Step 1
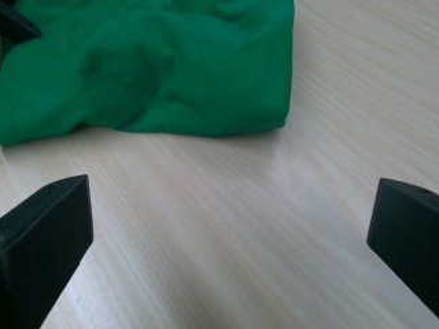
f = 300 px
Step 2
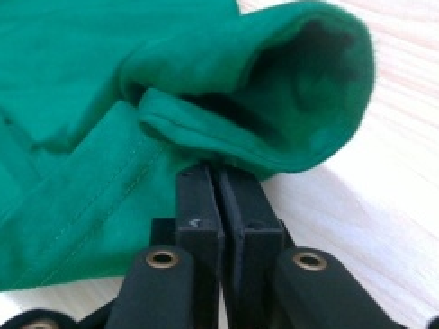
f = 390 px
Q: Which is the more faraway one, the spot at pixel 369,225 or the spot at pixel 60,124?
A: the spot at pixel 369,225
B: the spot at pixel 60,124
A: B
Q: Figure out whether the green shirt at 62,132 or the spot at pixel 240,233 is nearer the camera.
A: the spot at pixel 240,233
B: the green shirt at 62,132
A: A
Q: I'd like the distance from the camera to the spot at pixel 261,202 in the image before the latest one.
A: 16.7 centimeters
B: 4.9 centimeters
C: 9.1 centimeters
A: A
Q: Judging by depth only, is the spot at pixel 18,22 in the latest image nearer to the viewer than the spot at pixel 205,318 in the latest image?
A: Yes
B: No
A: B
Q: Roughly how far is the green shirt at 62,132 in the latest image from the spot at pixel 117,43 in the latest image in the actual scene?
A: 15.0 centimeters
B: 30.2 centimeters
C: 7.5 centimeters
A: C
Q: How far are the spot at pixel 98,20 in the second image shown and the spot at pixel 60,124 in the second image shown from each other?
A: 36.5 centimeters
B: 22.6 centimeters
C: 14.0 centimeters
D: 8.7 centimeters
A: D
